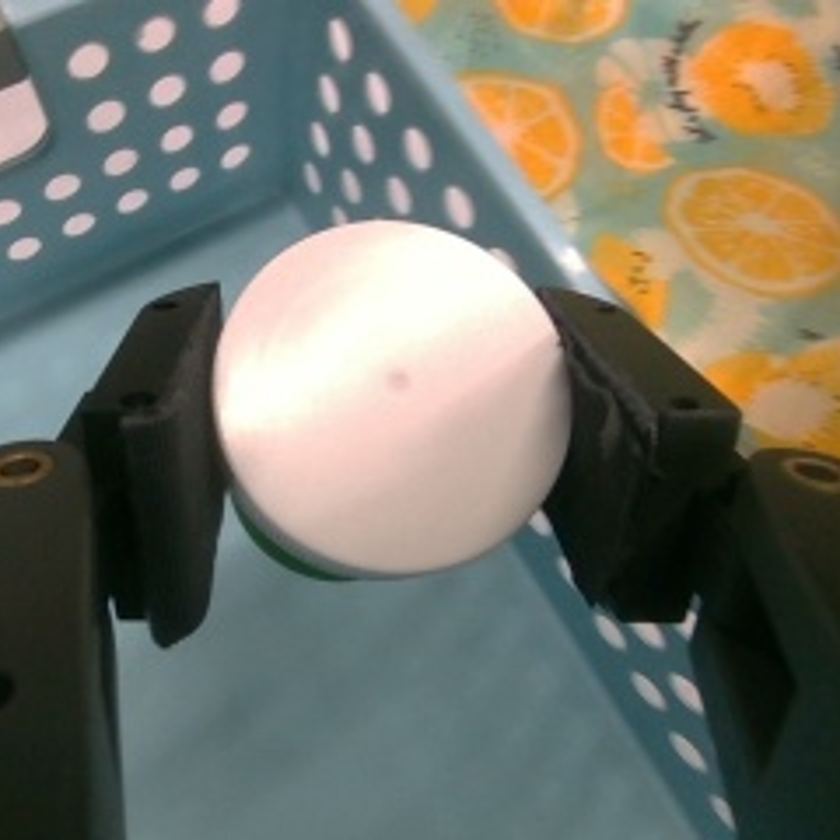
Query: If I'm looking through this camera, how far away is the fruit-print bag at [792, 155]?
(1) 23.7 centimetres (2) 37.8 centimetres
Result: (1) 23.7 centimetres
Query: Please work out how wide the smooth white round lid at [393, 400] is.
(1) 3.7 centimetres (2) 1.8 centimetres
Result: (1) 3.7 centimetres
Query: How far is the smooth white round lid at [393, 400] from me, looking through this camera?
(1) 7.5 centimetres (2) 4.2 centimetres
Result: (1) 7.5 centimetres
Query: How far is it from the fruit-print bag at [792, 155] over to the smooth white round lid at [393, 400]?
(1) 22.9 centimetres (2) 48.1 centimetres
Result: (1) 22.9 centimetres
